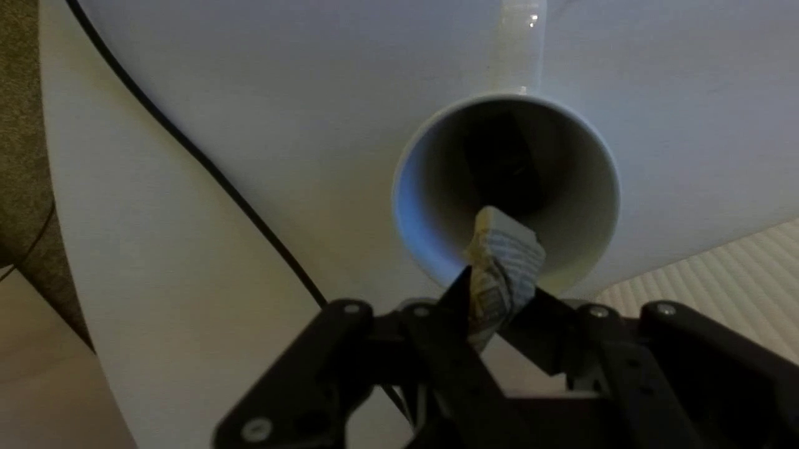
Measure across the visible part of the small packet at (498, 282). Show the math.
True size ≈ 2.0 cm
Endpoints: (471, 275), (534, 292)
Size in pixels = √((534 - 471)² + (292 - 275)²) = 65 px
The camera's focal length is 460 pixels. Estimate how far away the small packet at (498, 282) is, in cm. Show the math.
Depth = focal length × true size / size in pixels = 460 × 2.0 / 65 = 14.2 cm
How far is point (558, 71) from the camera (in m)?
0.241
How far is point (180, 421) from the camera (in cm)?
42.7
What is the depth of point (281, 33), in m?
0.269
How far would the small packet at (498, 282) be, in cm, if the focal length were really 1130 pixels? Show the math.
Depth = focal length × true size / size in pixels = 1130 × 2.0 / 65 = 34.8 cm
